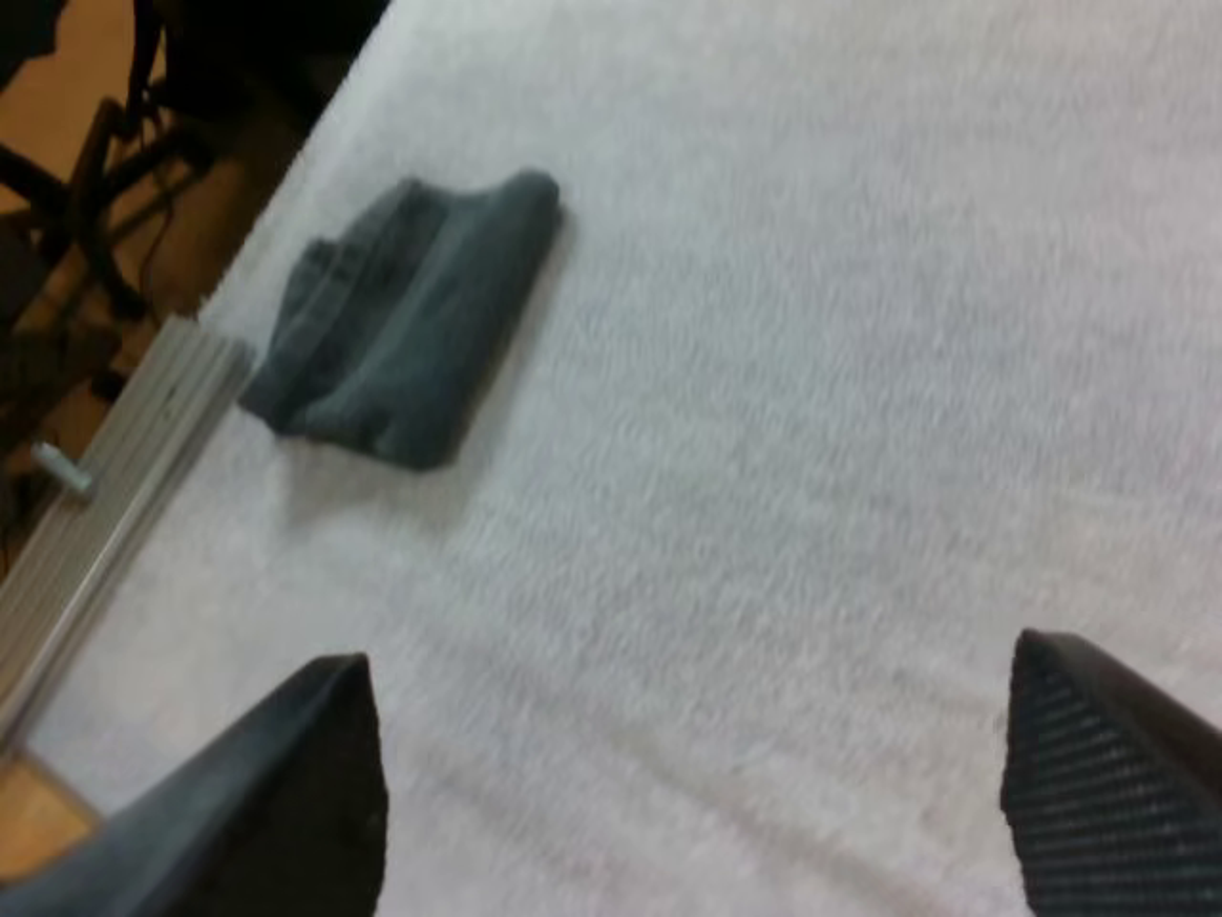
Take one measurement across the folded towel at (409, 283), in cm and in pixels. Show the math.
Real size ≈ 15.5 cm
Opposite edges: (336, 443), (452, 192)
Size in pixels = √((452 - 336)² + (443 - 192)²) = 277 px
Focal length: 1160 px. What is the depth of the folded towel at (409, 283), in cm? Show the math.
Depth = focal length · real size / size in pixels = 1160 · 15.5 / 277 = 64.9 cm
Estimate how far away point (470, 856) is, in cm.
46.9
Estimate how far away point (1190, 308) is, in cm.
41.8
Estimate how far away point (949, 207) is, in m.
0.487
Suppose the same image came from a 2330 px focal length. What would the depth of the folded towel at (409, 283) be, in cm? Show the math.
Depth = focal length · real size / size in pixels = 2330 · 15.5 / 277 = 130.4 cm
